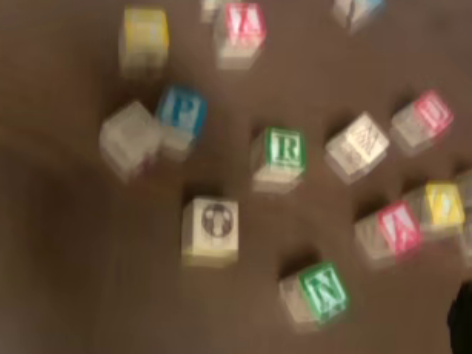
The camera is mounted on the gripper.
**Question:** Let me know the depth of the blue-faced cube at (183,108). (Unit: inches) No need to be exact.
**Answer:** 13 inches

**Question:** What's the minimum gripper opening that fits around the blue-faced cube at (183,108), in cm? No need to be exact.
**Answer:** 3 centimeters

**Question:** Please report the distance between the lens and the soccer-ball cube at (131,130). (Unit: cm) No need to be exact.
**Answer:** 32 centimeters

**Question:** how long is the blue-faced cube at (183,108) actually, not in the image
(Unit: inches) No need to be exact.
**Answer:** 2 inches

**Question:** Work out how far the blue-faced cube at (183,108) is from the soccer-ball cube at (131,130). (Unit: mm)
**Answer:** 40 millimeters

